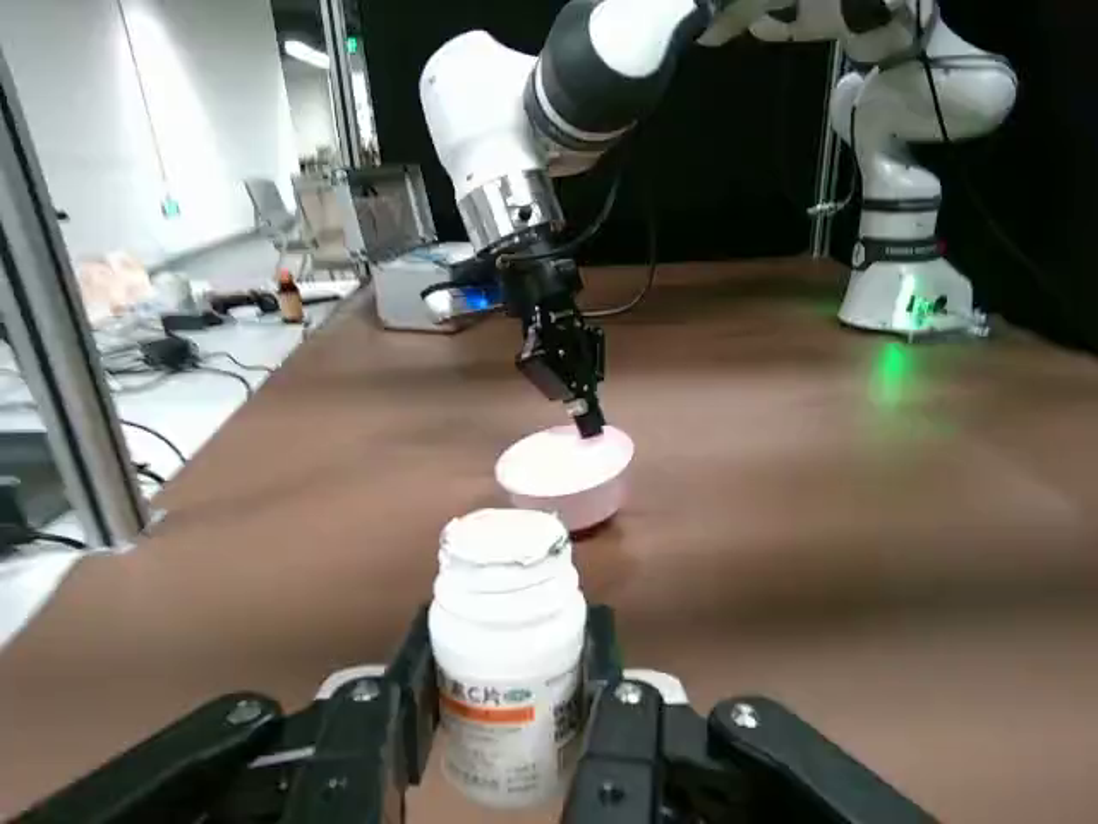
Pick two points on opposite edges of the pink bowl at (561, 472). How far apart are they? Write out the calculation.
True span: about 11.1 cm
Opposite edges: (496, 475), (624, 481)
Span in pixels = sqrt((624 - 496)^2 + (481 - 475)^2) = 128 px
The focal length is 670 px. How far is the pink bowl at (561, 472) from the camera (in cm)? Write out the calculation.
Depth = focal length * true span / span in pixels = 670 * 11.1 / 128 = 58.1 cm
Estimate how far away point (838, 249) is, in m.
1.658
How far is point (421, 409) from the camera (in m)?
0.859
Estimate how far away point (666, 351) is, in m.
1.035
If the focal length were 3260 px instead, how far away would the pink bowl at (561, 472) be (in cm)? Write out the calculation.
Depth = focal length * true span / span in pixels = 3260 * 11.1 / 128 = 282.7 cm
